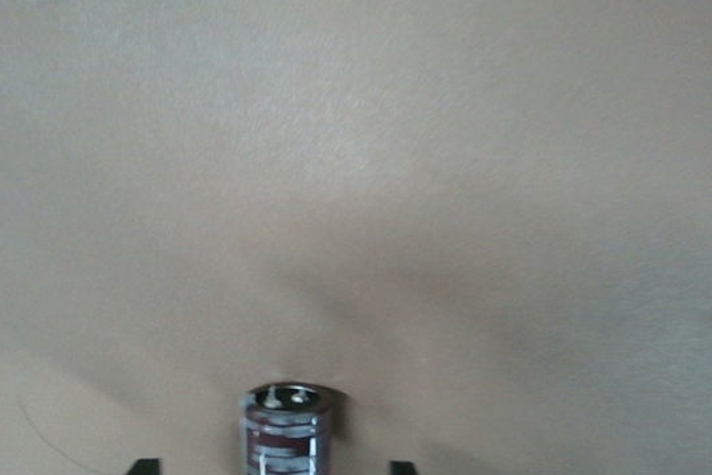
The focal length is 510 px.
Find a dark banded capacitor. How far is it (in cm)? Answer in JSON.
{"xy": [285, 414], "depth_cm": 16.0}
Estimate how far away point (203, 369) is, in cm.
18.7
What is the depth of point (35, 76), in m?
0.175
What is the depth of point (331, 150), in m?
0.160
